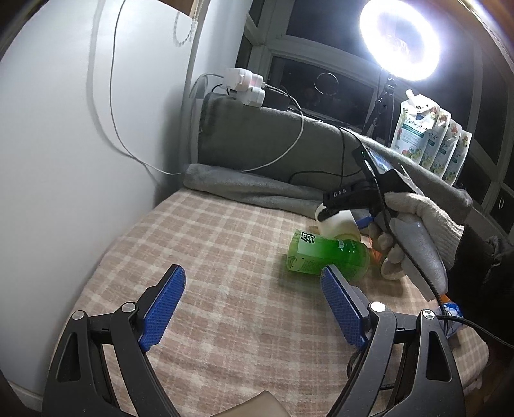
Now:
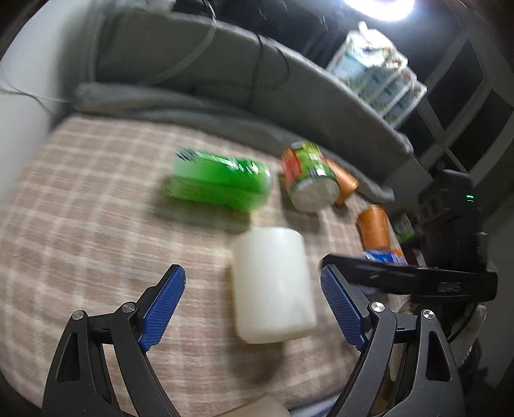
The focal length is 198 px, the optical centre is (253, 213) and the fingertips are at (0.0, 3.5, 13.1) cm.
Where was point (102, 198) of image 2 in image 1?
[230, 267]
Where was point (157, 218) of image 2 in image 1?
[281, 287]
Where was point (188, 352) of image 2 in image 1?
[304, 391]
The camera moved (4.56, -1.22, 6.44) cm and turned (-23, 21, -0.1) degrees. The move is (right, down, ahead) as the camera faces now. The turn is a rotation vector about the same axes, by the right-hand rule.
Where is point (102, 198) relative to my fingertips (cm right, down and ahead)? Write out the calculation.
Match in image 1: (230, 267)
Lens distortion: too large to triangulate
Depth by eye ≈ 17.7 cm
Right of the camera ≈ -17.1 cm
Down from the camera ≈ -1.7 cm
Offset = (right, down, depth) - fingertips = (-17.1, -1.7, 17.7) - (0.0, 3.5, 13.1) = (-17.1, -5.2, 4.6) cm
Between the fingers? no
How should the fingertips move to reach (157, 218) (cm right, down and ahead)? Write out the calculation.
Match in image 1: (281, 287)
Lens distortion: too large to triangulate
Depth by eye ≈ 20.1 cm
Right of the camera ≈ -10.6 cm
Down from the camera ≈ 0.5 cm
Offset = (right, down, depth) - fingertips = (-10.6, 0.5, 20.1) - (0.0, 3.5, 13.1) = (-10.6, -3.0, 7.0) cm
Between the fingers? no
